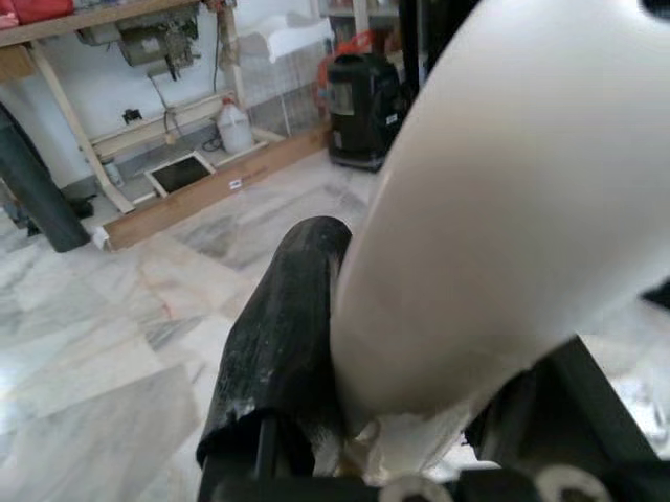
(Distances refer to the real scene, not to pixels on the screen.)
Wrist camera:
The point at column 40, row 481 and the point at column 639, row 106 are 117 centimetres apart.
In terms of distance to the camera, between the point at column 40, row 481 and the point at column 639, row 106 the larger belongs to the point at column 40, row 481.
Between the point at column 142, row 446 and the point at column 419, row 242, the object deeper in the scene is the point at column 142, row 446.
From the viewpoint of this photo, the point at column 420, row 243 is 8 centimetres away.
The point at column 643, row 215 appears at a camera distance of 7 centimetres.
